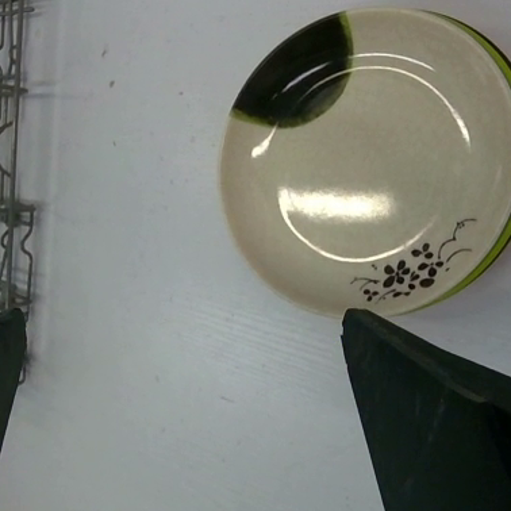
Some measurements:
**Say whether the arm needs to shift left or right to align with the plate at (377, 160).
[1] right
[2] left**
1

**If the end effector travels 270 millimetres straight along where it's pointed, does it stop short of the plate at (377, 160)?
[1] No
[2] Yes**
1

